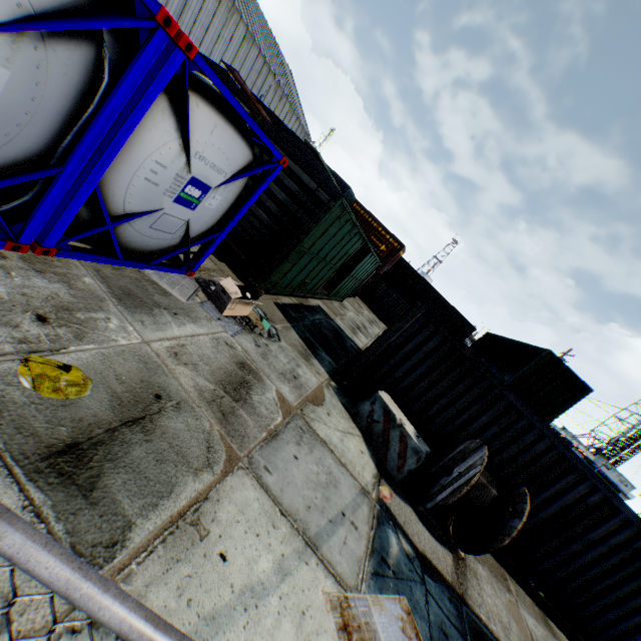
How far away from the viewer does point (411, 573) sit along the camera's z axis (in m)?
4.72

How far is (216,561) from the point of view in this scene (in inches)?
109

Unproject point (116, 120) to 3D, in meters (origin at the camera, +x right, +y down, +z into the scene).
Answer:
(-2.23, -2.19, 3.51)

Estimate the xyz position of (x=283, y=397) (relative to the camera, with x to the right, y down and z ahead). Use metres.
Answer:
(-0.66, 1.39, 5.82)

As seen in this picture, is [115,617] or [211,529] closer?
[115,617]

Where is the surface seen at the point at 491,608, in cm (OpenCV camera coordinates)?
(304, 512, 570)

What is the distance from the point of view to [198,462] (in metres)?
3.40

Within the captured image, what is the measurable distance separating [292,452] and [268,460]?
0.60 metres

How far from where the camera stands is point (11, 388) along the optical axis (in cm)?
259

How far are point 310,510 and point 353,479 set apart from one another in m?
1.53

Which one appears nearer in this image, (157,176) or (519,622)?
(157,176)

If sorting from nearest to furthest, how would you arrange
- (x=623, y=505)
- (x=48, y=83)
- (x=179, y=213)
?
(x=48, y=83), (x=179, y=213), (x=623, y=505)

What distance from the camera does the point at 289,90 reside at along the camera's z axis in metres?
48.7

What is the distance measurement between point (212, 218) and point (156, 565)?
17.1 ft

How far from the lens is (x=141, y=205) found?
4516mm

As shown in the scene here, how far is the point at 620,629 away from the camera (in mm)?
7020

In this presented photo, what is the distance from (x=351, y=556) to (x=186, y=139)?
577 cm

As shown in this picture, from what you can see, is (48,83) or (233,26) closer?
(48,83)

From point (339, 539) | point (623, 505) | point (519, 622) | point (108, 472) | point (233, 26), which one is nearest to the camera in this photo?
point (108, 472)

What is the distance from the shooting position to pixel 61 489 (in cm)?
234

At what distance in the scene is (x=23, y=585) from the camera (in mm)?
1863

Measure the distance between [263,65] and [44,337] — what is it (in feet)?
151

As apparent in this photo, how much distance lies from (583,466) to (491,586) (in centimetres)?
325
